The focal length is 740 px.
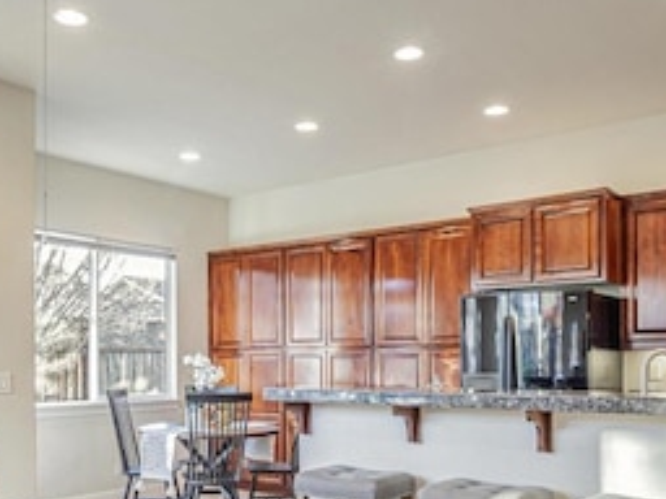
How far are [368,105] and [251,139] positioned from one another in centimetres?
113

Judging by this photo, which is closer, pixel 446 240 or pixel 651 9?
pixel 651 9

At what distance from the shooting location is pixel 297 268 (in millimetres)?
6947

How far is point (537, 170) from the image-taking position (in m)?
6.05

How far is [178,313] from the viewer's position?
23.8 feet

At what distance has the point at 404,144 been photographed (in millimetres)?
6233

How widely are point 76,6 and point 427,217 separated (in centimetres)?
364

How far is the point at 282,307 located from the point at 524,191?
2412mm

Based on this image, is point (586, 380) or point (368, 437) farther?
point (586, 380)

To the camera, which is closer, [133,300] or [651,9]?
[651,9]

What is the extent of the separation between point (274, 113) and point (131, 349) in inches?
110

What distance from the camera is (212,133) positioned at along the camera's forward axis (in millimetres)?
5792

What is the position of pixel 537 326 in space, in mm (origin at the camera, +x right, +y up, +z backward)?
(1406, -558, -5189)

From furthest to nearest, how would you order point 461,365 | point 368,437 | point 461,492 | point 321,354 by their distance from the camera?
point 321,354 → point 461,365 → point 368,437 → point 461,492

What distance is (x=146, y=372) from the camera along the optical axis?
6.94 m

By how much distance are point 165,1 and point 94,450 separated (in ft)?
13.3

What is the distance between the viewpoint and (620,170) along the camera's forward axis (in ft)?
18.4

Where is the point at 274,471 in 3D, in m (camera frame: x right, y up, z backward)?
(-0.49, -1.84, -5.86)

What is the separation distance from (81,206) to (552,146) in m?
3.92

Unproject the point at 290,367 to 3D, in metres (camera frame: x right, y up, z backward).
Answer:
(-0.41, -1.13, -6.84)

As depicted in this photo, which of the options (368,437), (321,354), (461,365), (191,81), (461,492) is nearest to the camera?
(461,492)

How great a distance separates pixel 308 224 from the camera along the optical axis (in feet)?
24.2

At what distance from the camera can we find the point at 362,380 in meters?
6.44
